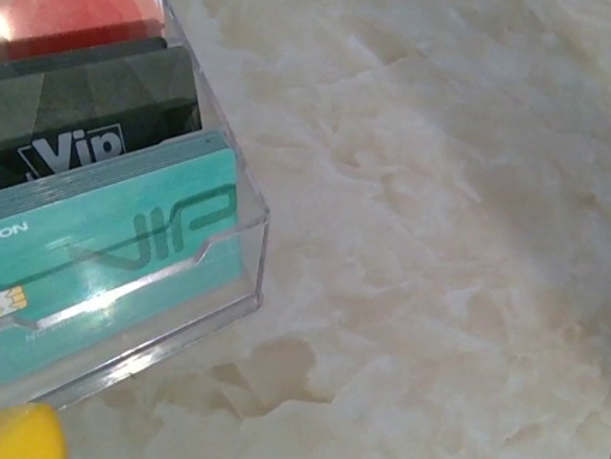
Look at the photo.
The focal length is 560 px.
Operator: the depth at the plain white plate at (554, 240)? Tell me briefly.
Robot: This photo doesn't show any plain white plate.
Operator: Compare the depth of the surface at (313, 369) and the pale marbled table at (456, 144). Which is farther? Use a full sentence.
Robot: Of the surface at (313, 369) and the pale marbled table at (456, 144), the more remote from the camera is the pale marbled table at (456, 144).
